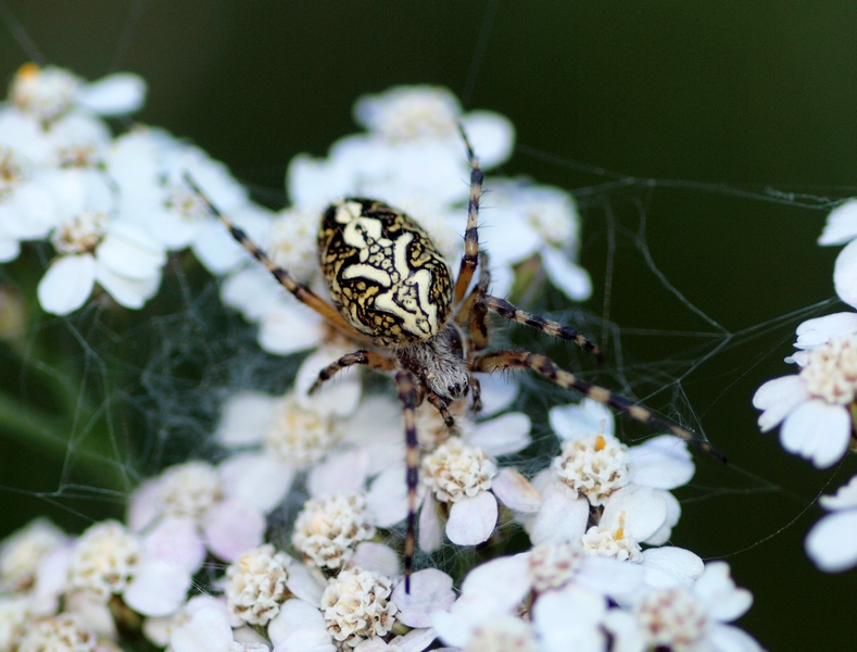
Operator: Tell me how wide the spider @ (424, 314) is.
Robot: 2.1 centimetres.
Operator: What is the longest dimension of the spider @ (424, 314)?
Robot: 3.0 centimetres.
